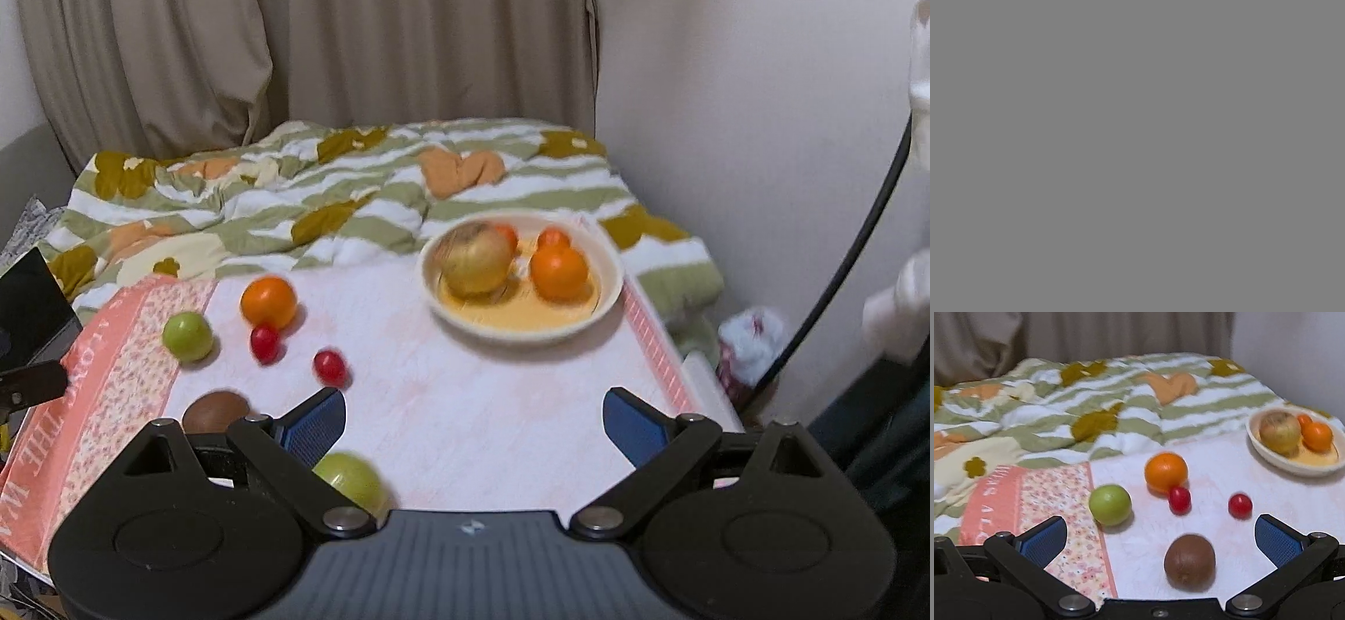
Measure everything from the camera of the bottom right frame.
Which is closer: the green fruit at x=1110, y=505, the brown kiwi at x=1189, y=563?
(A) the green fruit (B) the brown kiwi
(B) the brown kiwi
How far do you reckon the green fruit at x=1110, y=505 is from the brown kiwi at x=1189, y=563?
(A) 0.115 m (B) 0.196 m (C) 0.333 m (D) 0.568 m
(A) 0.115 m
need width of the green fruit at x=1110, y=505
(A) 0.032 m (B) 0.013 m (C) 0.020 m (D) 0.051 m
(D) 0.051 m
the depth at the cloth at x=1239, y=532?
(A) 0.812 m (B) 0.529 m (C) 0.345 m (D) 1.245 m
(C) 0.345 m
